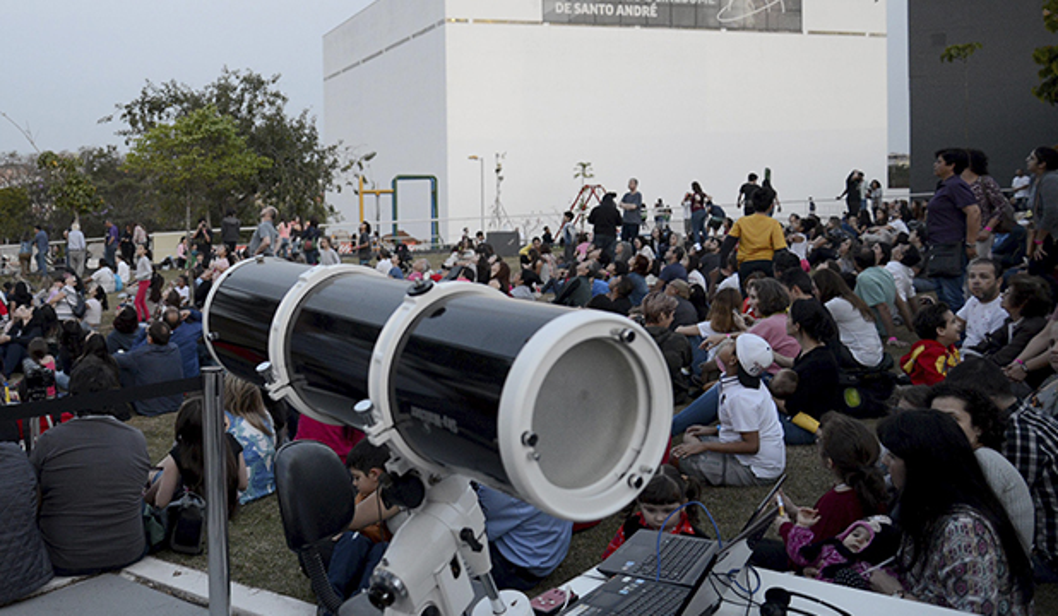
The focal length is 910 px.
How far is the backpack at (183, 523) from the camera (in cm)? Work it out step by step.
Opposite edges: (186, 491), (186, 554)
Real span ~ 32.6 cm
Span in pixels = 554 - 491 = 63 px
Depth = focal length * real span / span in pixels = 910 * 32.6 / 63 = 470.9 cm
